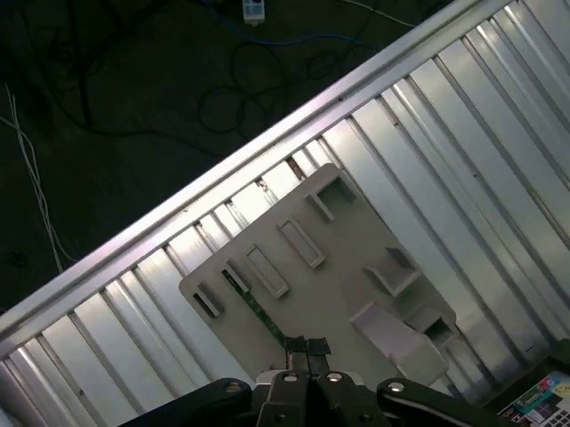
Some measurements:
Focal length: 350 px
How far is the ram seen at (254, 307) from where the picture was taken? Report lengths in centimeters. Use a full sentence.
Relative to the camera, the ram seen at (254, 307) sits at a depth of 34.3 centimetres.

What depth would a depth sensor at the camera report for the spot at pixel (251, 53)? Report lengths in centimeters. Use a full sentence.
The camera depth at the spot at pixel (251, 53) is 120.7 centimetres.

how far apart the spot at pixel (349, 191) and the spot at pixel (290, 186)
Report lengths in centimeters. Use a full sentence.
In the real scene, the spot at pixel (349, 191) and the spot at pixel (290, 186) are separated by 6.6 centimetres, point to point.

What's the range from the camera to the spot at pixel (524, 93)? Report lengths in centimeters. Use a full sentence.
The camera is separated from the spot at pixel (524, 93) by 38.7 centimetres.

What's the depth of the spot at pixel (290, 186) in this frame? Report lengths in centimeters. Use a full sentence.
The spot at pixel (290, 186) lies at roughly 37.4 centimetres from the camera.

